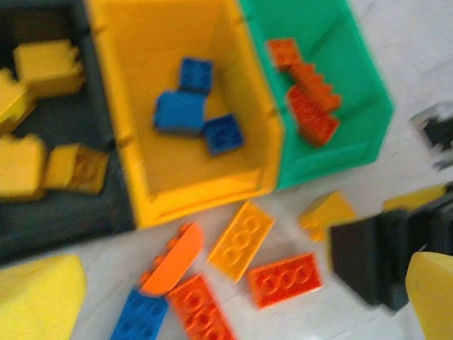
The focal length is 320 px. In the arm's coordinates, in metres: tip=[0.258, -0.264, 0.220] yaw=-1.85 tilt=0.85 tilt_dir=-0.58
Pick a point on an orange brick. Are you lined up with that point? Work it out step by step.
Orange brick: at (192, 300)
Spot straight below the gripper: (171, 267)
Gap right in the image ≈ 0.020 m
Gap up in the image ≈ -0.025 m
Image right, in the arm's axes = (cos(yaw), sin(yaw)) = (cos(-1.85), sin(-1.85)) = (-0.276, -0.961)
Image up, in the arm's axes = (-sin(yaw), cos(yaw)) = (0.961, -0.276)
Move = gap right × image right + gap up × image up = 0.020 × (-0.276, -0.961) + (-0.025) × (0.961, -0.276) = (-0.030, -0.012) m
New position = tip + move = (0.258, -0.264) + (-0.030, -0.012) = (0.228, -0.276) m
Distance to move = √((-0.030)² + (-0.012)²) = 0.032 m
Lined up (within 0.02 m)? 0.032 ≥ 0.02, so no
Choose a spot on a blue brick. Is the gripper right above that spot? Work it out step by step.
Blue brick: at (142, 315)
Spot straight below the gripper: (171, 267)
Gap right in the image ≈ -0.018 m
Gap up in the image ≈ -0.034 m
Image right, in the arm's axes = (cos(yaw), sin(yaw)) = (cos(-1.85), sin(-1.85)) = (-0.276, -0.961)
Image up, in the arm's axes = (-sin(yaw), cos(yaw)) = (0.961, -0.276)
Move = gap right × image right + gap up × image up = -0.018 × (-0.276, -0.961) + (-0.034) × (0.961, -0.276) = (-0.028, 0.027) m
New position = tip + move = (0.258, -0.264) + (-0.028, 0.027) = (0.230, -0.237) m
Distance to move = √((-0.028)² + 0.027²) = 0.039 m
Lined up (within 0.02 m)? 0.039 ≥ 0.02, so no
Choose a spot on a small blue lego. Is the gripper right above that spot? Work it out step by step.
Small blue lego: at (223, 133)
Spot straight below the gripper: (171, 267)
Gap right in the image ≈ 0.041 m
Gap up in the image ≈ 0.118 m
Image right, in the arm's axes = (cos(yaw), sin(yaw)) = (cos(-1.85), sin(-1.85)) = (-0.276, -0.961)
Image up, in the arm's axes = (-sin(yaw), cos(yaw)) = (0.961, -0.276)
Move = gap right × image right + gap up × image up = 0.041 × (-0.276, -0.961) + 0.118 × (0.961, -0.276) = (0.102, -0.072) m
New position = tip + move = (0.258, -0.264) + (0.102, -0.072) = (0.360, -0.336) m
Distance to move = √(0.102² + (-0.072)²) = 0.125 m
Lined up (within 0.02 m)? 0.125 ≥ 0.02, so no
